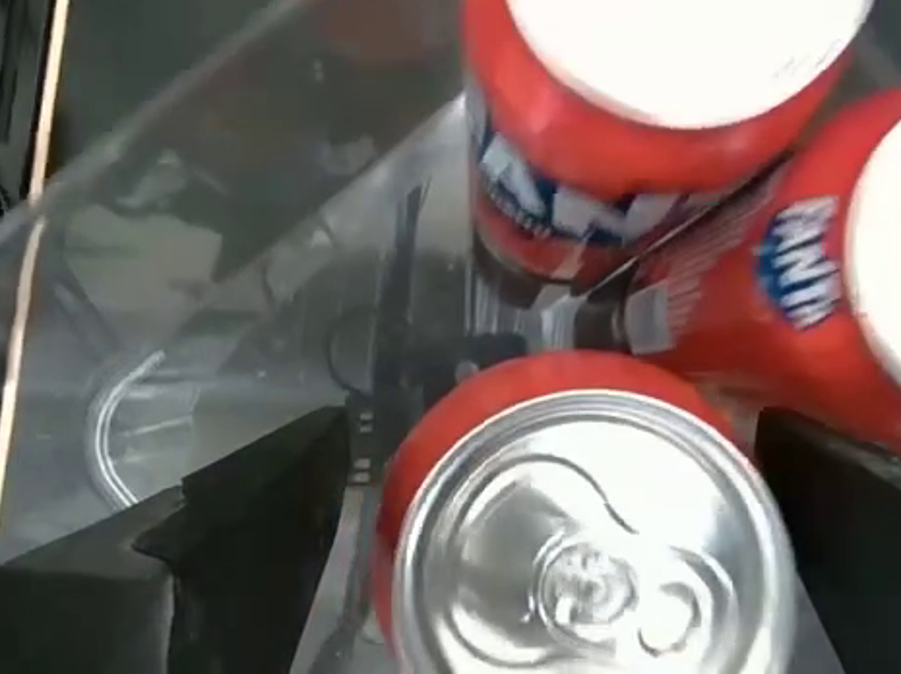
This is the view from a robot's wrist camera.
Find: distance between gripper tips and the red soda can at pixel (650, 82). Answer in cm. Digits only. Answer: 5.8
